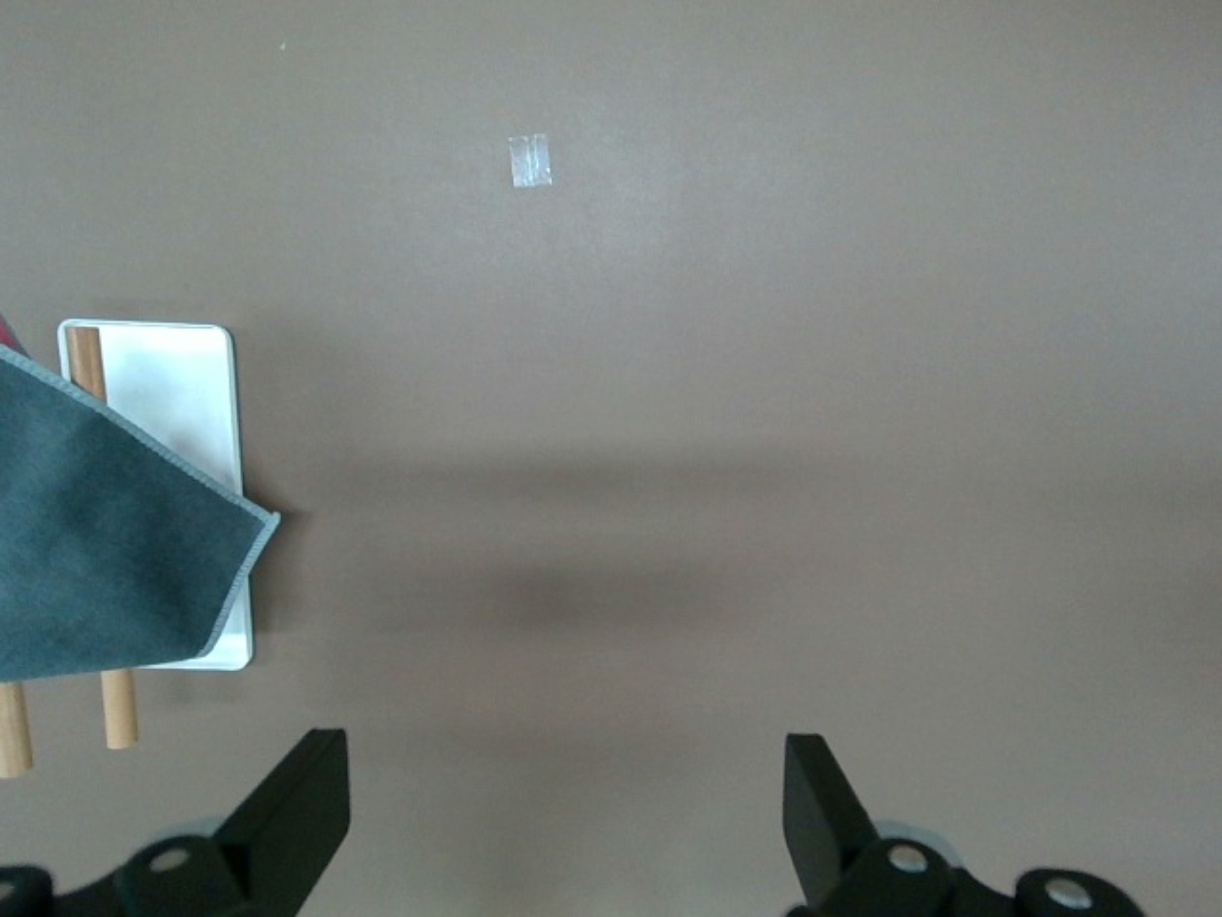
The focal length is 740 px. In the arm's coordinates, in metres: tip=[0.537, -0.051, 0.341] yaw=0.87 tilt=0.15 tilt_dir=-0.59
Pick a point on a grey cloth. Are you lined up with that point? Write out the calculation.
Grey cloth: at (128, 553)
Going straight down, the gripper lands at: (592, 440)
Offset right in the picture ~ -0.250 m
Offset up in the picture ~ -0.033 m
Picture right, in the arm's axes = (cos(yaw), sin(yaw)) = (cos(0.87), sin(0.87)) = (0.645, 0.764)
Picture up, in the arm's axes = (-sin(yaw), cos(yaw)) = (-0.764, 0.645)
Move = offset right * picture right + offset up * picture up = -0.250 * (0.645, 0.764) + (-0.033) * (-0.764, 0.645) = (-0.136, -0.212) m
Goal = tip + move = (0.537, -0.051) + (-0.136, -0.212) = (0.401, -0.263) m
Distance to move = sqrt((-0.136)**2 + (-0.212)**2) = 0.252 m
Lined up (within 0.02 m)? 0.252 >= 0.02, so no
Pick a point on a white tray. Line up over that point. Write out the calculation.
White tray: at (172, 383)
Going straight down, the gripper lands at: (592, 440)
Offset right in the picture ~ -0.272 m
Offset up in the picture ~ 0.046 m
Picture right, in the arm's axes = (cos(yaw), sin(yaw)) = (cos(0.87), sin(0.87)) = (0.645, 0.764)
Picture up, in the arm's axes = (-sin(yaw), cos(yaw)) = (-0.764, 0.645)
Move = offset right * picture right + offset up * picture up = -0.272 * (0.645, 0.764) + 0.046 * (-0.764, 0.645) = (-0.211, -0.178) m
Goal = tip + move = (0.537, -0.051) + (-0.211, -0.178) = (0.326, -0.229) m
Distance to move = sqrt((-0.211)**2 + (-0.178)**2) = 0.276 m
Lined up before moving (within 0.02 m)? 0.276 >= 0.02, so no
